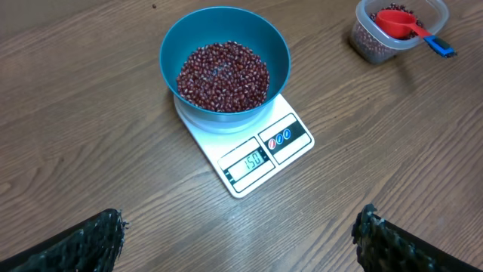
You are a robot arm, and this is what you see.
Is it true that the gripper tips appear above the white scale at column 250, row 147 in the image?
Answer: no
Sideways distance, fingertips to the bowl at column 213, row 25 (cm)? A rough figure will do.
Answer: 4 cm to the left
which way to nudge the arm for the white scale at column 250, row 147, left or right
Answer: right
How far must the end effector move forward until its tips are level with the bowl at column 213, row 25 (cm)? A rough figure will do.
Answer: 32 cm
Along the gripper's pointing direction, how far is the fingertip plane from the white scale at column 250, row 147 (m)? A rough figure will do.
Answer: 0.24 m
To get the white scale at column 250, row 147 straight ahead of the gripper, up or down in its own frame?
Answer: down
